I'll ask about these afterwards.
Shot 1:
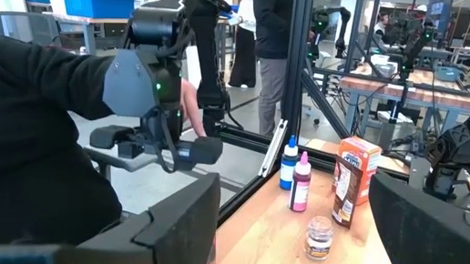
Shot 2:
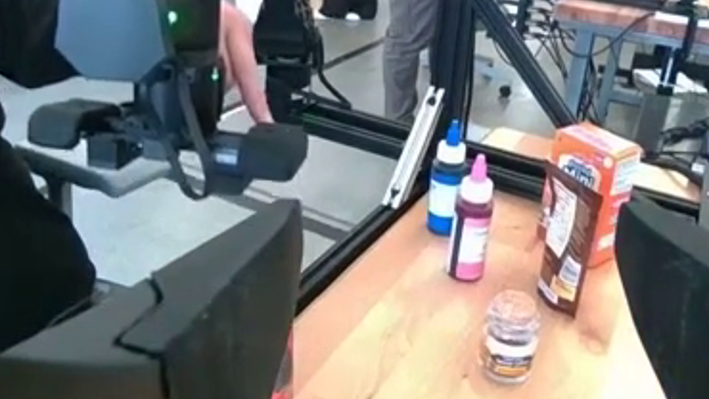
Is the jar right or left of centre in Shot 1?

right

